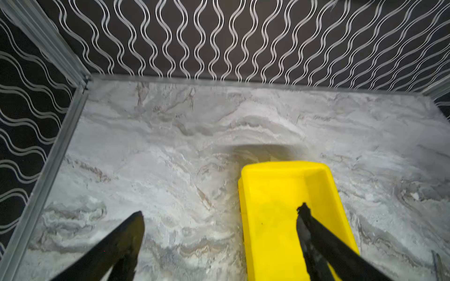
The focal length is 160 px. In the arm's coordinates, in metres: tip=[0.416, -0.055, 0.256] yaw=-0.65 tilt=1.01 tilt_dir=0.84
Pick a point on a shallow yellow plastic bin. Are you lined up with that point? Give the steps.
Shallow yellow plastic bin: pixel (277, 185)
Where the gripper would land if lowered vertically: (206, 231)
Offset right in the image ≈ 0.156 m
Offset up in the image ≈ 0.084 m
Image right, in the arm's axes = (cos(yaw), sin(yaw)) = (cos(-0.65), sin(-0.65)) = (0.796, -0.605)
Image up, in the arm's axes = (-sin(yaw), cos(yaw)) = (0.605, 0.796)
Move = offset right × image right + offset up × image up = 0.156 × (0.796, -0.605) + 0.084 × (0.605, 0.796) = (0.175, -0.028) m
New position = tip + move = (0.416, -0.055) + (0.175, -0.028) = (0.591, -0.083) m
Length of the move = √(0.175² + (-0.028)²) = 0.177 m
Lined up (within 0.02 m)? 0.177 ≥ 0.02, so no
